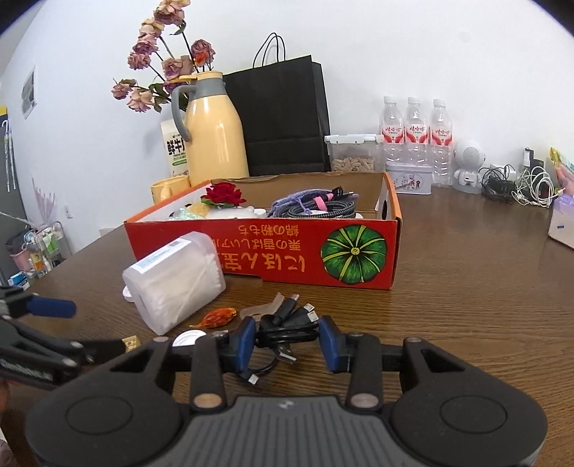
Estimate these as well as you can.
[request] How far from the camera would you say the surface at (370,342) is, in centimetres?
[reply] 9.0
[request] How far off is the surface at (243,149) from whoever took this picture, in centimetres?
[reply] 56.9
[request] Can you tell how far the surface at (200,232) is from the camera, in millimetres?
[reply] 245
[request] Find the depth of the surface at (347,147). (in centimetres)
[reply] 54.0
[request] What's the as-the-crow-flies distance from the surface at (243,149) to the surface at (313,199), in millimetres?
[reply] 324
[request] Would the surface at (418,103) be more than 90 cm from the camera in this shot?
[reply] no
